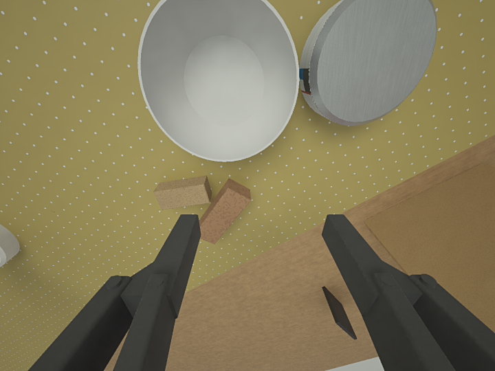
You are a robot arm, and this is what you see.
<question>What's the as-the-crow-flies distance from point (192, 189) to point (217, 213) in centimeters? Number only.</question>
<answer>3.9</answer>
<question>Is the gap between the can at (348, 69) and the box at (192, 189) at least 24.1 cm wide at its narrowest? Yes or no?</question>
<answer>No</answer>
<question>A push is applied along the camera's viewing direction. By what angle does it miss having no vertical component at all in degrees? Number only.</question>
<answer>58</answer>
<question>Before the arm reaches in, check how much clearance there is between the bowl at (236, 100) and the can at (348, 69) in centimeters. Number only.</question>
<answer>1.2</answer>
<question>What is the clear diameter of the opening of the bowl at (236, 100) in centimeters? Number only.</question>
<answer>10.0</answer>
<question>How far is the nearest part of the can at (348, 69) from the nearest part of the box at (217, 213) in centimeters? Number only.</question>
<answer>10.4</answer>
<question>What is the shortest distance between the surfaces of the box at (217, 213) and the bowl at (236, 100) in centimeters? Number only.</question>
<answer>4.2</answer>
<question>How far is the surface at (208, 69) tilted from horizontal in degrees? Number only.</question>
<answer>0</answer>
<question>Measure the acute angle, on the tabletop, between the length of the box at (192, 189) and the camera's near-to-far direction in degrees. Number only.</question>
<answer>85</answer>
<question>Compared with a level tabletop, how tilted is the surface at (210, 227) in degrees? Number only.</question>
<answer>0</answer>
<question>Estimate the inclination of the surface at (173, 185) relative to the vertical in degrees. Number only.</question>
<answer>0</answer>
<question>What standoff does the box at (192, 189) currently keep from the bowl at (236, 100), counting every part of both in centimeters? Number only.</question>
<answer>4.2</answer>
